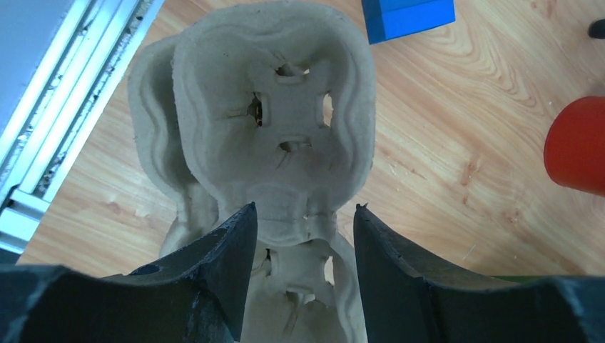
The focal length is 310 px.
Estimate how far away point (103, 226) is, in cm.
25.4
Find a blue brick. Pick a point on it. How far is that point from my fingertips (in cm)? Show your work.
Where the fingertips would meet: at (305, 210), depth: about 14.9 cm
Blue brick: at (397, 18), depth: about 23.9 cm
Forward = object depth - fingertip depth = 23.9 - 14.9 = 9.0 cm
Right of the fingertips: about 7.1 cm
Down from the fingertips: about -13.9 cm
Straight-line distance = sqrt(forward^2 + right^2 + down^2) = sqrt(9.0^2 + 7.1^2 + (-13.9)^2) = 18.0 cm
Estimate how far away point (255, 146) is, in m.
0.187
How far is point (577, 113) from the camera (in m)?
0.324
